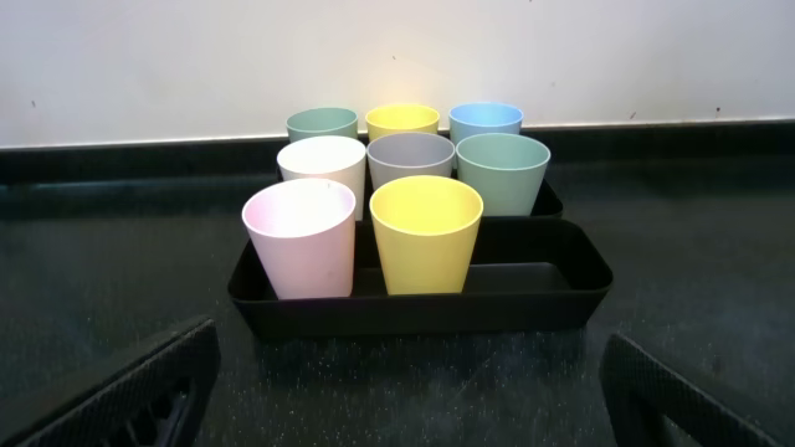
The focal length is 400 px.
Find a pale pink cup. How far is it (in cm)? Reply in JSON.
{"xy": [299, 222], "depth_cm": 30.8}
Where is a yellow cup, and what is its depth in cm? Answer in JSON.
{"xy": [426, 206], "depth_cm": 30.5}
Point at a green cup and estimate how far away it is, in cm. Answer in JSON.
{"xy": [329, 119], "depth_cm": 48.8}
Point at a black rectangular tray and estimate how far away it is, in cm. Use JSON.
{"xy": [539, 278], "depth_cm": 32.9}
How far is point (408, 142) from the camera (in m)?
0.412
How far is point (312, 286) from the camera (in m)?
0.277
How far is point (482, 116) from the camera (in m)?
0.463
